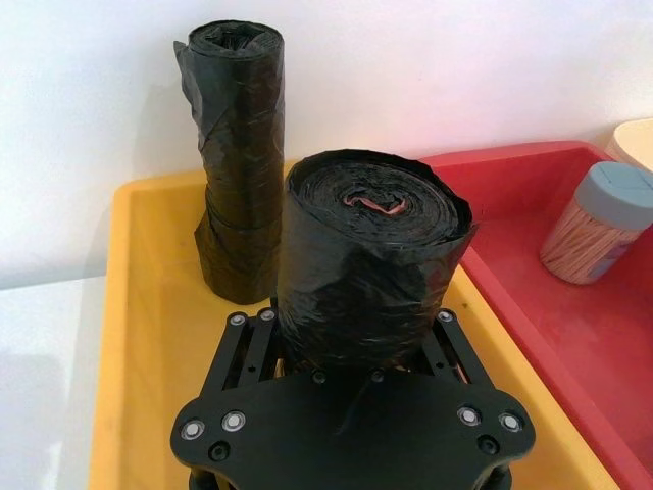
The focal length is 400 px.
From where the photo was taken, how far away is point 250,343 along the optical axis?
13.6 cm

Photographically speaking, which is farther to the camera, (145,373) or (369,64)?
(369,64)

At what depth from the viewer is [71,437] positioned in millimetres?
213

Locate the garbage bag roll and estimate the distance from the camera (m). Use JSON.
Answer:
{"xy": [372, 256], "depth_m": 0.094}

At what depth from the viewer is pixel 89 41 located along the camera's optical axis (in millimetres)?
206

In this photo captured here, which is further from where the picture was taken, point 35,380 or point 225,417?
point 35,380

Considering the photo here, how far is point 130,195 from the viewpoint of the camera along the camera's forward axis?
0.25 meters

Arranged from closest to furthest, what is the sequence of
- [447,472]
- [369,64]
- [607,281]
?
[447,472] < [369,64] < [607,281]

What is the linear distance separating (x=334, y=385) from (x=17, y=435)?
202 millimetres

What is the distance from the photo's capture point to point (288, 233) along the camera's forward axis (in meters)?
0.11

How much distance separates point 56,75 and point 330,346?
0.21 meters

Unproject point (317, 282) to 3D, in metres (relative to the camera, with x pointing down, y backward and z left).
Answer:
(0.009, -0.107, 0.002)

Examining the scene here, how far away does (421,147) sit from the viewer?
0.32 metres

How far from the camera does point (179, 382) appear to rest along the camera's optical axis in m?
0.23

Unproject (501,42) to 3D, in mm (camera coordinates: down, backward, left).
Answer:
(-138, -269, -119)

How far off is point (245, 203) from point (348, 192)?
12.5 centimetres

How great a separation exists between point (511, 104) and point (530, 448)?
28.3 cm

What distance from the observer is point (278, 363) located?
0.14 meters
